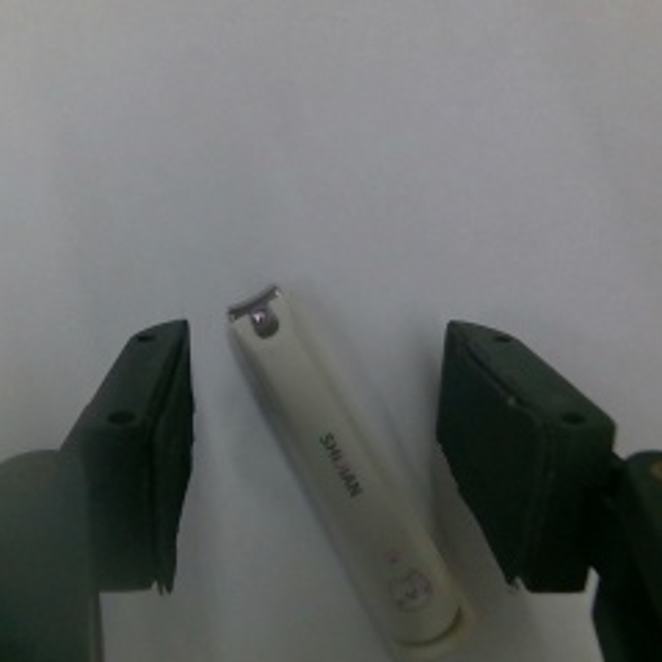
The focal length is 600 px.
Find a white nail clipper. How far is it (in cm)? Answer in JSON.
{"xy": [387, 553], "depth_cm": 10.5}
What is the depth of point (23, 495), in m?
0.062
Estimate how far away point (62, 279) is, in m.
0.129
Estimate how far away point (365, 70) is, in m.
0.126
